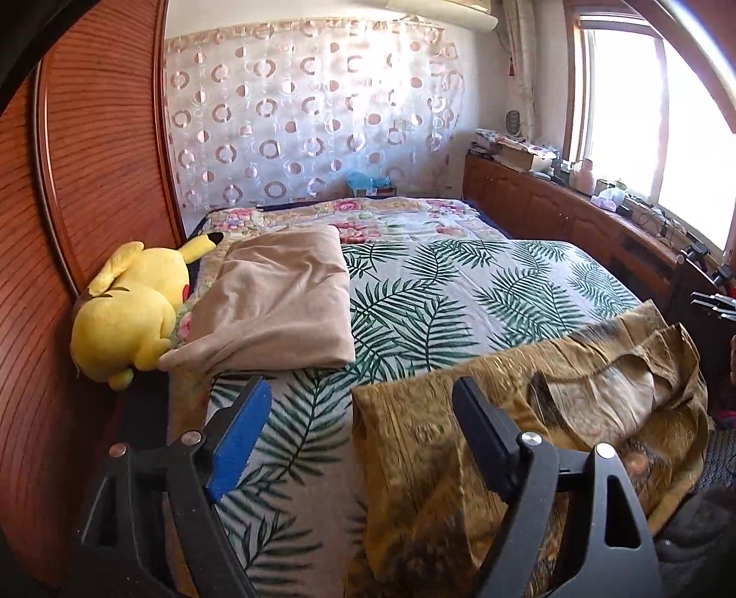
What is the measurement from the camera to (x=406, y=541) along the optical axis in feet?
0.365

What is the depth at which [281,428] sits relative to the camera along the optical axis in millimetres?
198

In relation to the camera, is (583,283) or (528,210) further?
(528,210)

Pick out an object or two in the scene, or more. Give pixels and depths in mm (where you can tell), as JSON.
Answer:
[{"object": "gold-brown patterned garment", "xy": [529, 414], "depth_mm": 167}, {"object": "wooden wardrobe", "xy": [92, 161]}, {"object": "folded beige cloth", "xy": [281, 304], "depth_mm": 273}, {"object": "palm-leaf bedspread", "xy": [460, 295], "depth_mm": 340}, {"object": "yellow plush toy", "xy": [134, 313], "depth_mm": 401}]

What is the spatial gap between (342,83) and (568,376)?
2065 millimetres

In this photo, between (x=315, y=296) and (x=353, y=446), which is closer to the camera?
(x=353, y=446)

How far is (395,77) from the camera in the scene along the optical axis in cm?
149.4

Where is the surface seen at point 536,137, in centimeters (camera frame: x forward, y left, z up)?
(156.5, -133.7, 131.5)

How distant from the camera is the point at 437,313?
0.312 metres

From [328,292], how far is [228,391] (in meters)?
0.136

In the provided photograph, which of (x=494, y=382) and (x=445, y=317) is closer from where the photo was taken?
(x=494, y=382)

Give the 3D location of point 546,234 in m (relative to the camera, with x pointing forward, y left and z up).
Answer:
(1.406, -1.111, 0.449)

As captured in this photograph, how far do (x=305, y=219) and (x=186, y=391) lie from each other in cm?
97.3

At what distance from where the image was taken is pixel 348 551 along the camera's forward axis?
0.127 m

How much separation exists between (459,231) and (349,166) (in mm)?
1109

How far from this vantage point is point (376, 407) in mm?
176

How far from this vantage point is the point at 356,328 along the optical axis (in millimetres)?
290

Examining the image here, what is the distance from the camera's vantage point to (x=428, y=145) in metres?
1.853
